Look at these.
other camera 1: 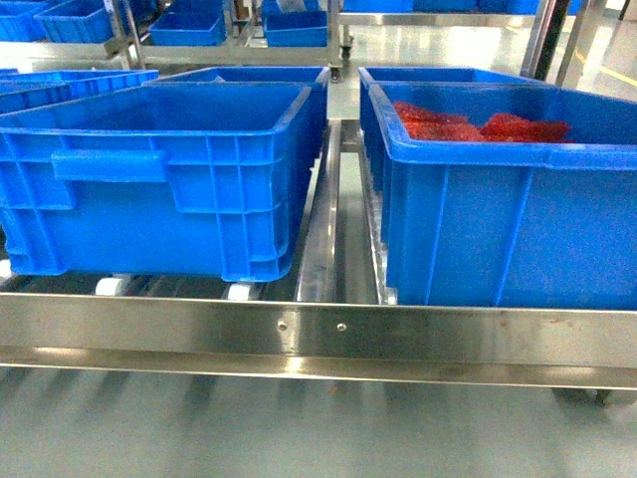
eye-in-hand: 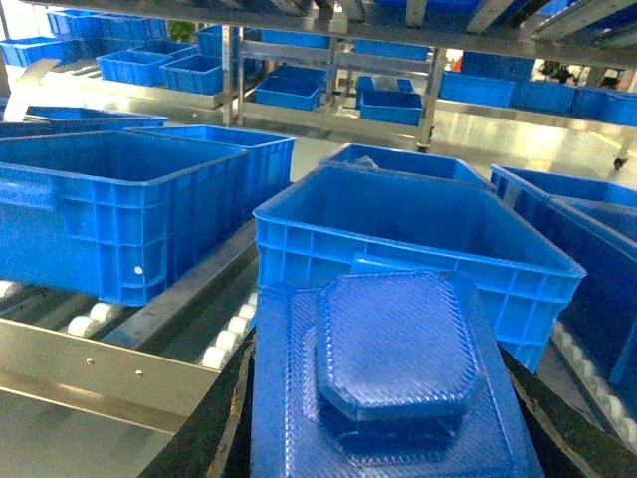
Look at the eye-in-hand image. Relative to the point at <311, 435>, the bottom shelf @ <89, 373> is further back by 0.38 m.
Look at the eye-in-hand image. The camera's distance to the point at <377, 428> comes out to 0.06 m.
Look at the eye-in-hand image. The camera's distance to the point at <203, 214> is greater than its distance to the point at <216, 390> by 0.57 m.
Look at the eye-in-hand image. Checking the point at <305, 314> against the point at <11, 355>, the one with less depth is the point at <305, 314>.
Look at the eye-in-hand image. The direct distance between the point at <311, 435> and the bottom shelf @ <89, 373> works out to 0.47 m.
